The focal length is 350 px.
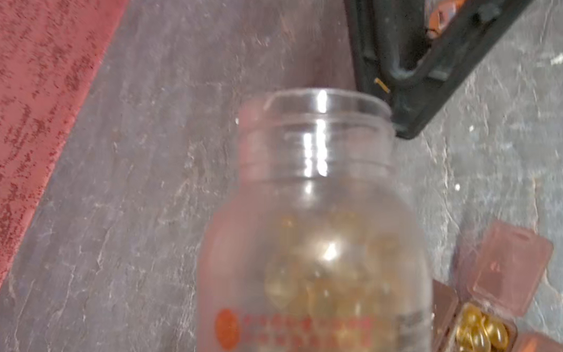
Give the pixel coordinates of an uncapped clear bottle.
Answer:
(312, 273)

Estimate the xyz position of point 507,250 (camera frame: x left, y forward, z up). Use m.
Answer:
(-0.109, 0.161, -0.034)

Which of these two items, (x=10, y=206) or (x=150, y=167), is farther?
(x=10, y=206)

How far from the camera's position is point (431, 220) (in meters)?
0.218

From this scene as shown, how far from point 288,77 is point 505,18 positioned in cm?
26.9

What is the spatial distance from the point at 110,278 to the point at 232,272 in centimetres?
34.6

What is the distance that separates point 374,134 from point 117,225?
1.211 feet

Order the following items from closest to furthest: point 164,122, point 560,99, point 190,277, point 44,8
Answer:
point 560,99 < point 190,277 < point 164,122 < point 44,8

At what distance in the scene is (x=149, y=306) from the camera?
31.9 cm

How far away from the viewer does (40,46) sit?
1.595ft

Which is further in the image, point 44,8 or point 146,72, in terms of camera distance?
point 44,8

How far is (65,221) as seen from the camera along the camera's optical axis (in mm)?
433

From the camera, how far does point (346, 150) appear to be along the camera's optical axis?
6.5cm

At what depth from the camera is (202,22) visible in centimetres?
42.7

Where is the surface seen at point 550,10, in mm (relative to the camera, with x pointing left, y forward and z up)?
(-175, 225, 100)

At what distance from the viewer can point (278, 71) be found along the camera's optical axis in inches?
13.26

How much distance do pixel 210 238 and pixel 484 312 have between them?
0.532ft

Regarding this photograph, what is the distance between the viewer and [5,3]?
0.454m
